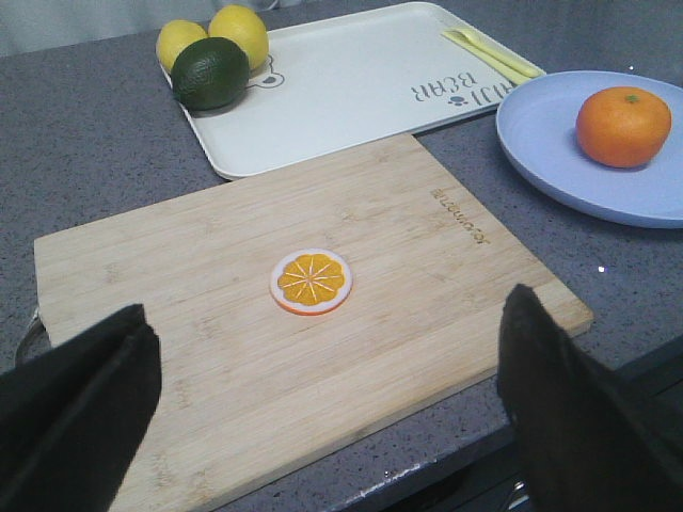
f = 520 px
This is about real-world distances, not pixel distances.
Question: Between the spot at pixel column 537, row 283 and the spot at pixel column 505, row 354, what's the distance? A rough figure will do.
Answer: 28 cm

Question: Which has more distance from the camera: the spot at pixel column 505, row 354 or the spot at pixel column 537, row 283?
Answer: The spot at pixel column 537, row 283

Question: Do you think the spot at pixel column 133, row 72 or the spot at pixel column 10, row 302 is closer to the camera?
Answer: The spot at pixel column 10, row 302

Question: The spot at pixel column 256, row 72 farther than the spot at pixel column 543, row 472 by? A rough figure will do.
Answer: 52 cm

